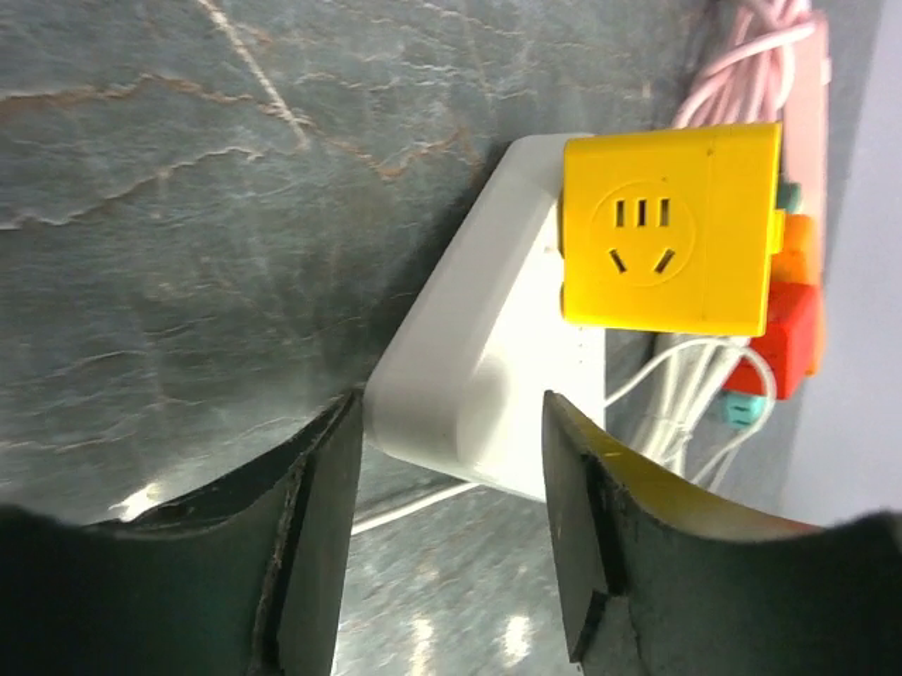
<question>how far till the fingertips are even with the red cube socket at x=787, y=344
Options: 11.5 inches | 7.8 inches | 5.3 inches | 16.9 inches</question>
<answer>5.3 inches</answer>
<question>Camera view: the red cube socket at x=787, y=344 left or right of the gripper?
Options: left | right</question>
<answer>right</answer>
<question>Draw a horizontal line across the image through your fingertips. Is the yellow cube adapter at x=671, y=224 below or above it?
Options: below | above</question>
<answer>above</answer>
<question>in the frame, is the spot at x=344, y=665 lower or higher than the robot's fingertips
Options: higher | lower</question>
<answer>lower</answer>
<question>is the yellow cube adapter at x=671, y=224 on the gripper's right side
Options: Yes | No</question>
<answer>Yes</answer>
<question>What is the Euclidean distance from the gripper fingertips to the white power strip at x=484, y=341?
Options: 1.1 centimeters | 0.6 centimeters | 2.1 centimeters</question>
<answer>2.1 centimeters</answer>
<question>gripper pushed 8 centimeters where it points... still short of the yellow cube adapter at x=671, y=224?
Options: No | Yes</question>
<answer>No</answer>
